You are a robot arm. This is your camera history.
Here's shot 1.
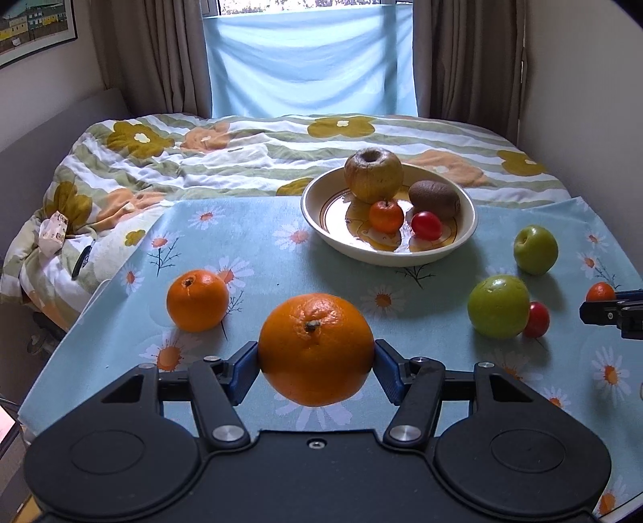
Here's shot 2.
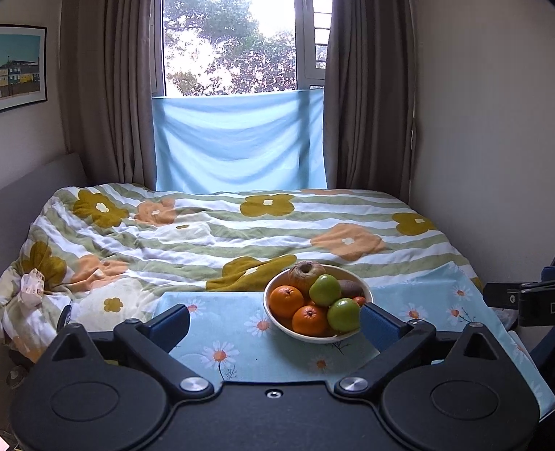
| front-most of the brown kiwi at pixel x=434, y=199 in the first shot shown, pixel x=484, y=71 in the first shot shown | The brown kiwi at pixel x=434, y=199 in the first shot shown |
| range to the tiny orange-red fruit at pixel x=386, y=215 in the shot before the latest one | 0.303m |
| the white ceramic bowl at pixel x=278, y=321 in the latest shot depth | 0.439m |
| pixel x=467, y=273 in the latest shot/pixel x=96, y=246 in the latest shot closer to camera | Pixel x=467, y=273 in the latest shot |
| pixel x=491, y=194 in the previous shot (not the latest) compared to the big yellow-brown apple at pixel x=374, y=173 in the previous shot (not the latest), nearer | The big yellow-brown apple at pixel x=374, y=173 in the previous shot (not the latest) |
